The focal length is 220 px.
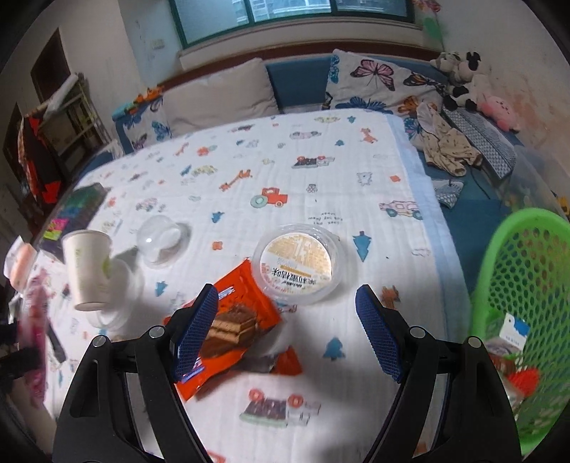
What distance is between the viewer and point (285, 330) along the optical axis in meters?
0.16

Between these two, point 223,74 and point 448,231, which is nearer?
point 448,231

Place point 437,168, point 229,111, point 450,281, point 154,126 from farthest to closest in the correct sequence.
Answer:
point 154,126, point 229,111, point 437,168, point 450,281

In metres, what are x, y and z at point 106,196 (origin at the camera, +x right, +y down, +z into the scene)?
(-0.425, -0.080, 0.384)

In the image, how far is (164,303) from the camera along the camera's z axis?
190 mm

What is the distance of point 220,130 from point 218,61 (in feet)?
3.74

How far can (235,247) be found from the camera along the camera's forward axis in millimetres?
221

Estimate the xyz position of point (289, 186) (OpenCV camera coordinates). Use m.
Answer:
(0.003, -0.053, 0.267)

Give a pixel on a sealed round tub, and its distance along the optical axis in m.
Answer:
(298, 265), 0.170 m

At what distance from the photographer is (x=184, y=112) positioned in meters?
0.94

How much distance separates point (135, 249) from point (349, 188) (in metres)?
0.29

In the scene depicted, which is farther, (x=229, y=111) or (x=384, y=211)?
(x=229, y=111)

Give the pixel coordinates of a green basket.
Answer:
(527, 285)

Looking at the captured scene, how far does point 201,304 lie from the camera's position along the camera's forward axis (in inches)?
3.67

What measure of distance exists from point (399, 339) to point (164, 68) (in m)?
2.03

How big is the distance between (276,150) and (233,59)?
1267mm

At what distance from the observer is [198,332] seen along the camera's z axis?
0.278 ft

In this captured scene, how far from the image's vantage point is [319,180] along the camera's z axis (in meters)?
0.26

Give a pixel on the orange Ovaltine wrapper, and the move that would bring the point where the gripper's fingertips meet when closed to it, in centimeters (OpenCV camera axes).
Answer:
(234, 317), offset (-4.0, 2.8, 2.2)

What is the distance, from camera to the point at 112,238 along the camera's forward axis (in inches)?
10.92
